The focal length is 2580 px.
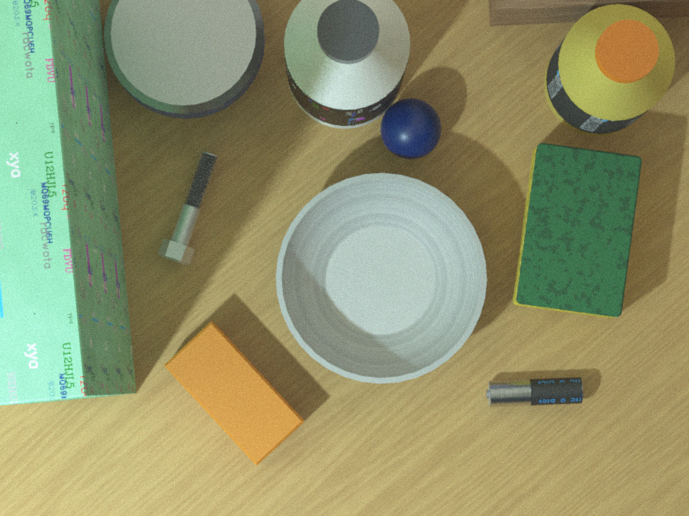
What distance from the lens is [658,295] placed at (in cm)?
139.7

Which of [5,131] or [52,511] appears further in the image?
[52,511]

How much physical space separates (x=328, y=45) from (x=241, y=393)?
0.221 m

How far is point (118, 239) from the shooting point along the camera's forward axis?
136.8 cm

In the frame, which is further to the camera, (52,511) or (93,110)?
(52,511)

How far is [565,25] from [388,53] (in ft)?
0.552

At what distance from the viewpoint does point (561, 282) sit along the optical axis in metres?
1.365

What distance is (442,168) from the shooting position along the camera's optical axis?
4.592 feet

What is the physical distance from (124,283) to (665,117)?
1.007ft

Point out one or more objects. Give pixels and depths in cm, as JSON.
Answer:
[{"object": "block", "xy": [234, 393], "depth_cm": 136.5}, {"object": "sponge", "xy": [577, 231], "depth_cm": 136.6}]

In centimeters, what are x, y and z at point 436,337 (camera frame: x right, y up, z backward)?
(4.9, -4.3, -137.8)

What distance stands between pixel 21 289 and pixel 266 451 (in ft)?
0.983

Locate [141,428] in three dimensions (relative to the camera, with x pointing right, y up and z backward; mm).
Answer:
(-109, -92, -1391)

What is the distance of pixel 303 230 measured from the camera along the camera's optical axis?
1.372 meters

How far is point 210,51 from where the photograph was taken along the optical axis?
1366 millimetres

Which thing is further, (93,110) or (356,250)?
(356,250)

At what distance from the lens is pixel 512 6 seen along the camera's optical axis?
4.404 ft

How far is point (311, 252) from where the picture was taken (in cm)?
138.4
